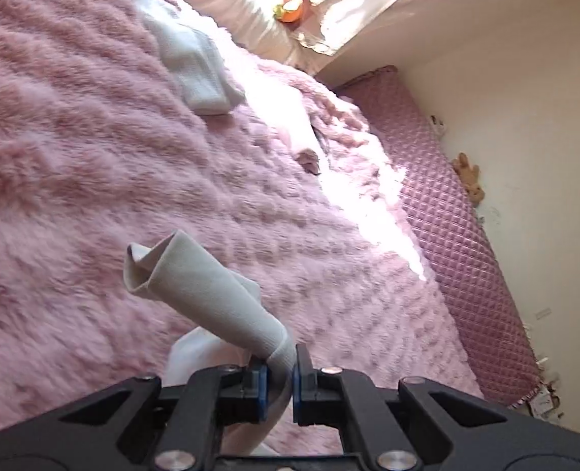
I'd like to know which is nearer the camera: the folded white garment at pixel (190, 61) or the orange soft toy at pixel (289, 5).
The nearer one is the folded white garment.
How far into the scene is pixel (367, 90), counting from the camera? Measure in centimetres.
It's about 184.0cm away.
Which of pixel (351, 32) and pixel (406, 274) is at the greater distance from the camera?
I'd go with pixel (406, 274).
